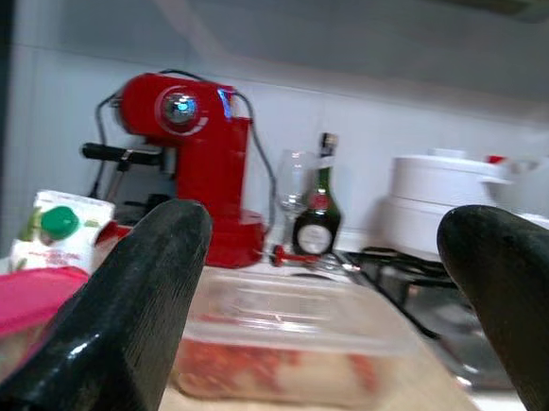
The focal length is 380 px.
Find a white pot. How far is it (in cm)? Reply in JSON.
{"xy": [449, 181], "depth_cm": 61.3}
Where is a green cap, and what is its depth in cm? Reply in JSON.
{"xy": [59, 222], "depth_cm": 33.8}
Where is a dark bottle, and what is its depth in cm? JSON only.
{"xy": [317, 224], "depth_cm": 70.6}
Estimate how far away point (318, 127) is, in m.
0.826
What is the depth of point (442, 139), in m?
0.861
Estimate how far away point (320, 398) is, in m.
0.269
